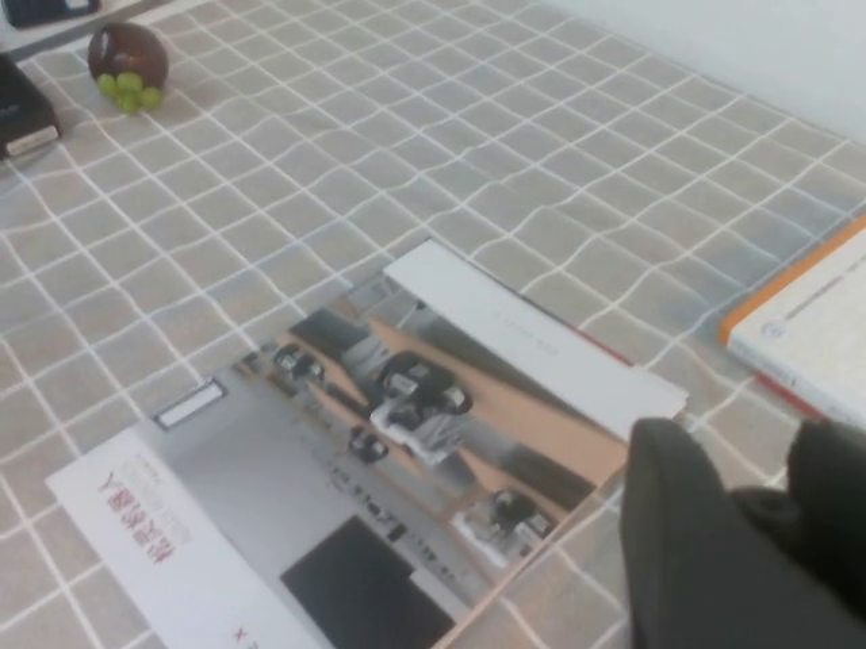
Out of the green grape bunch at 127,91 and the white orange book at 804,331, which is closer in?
the white orange book

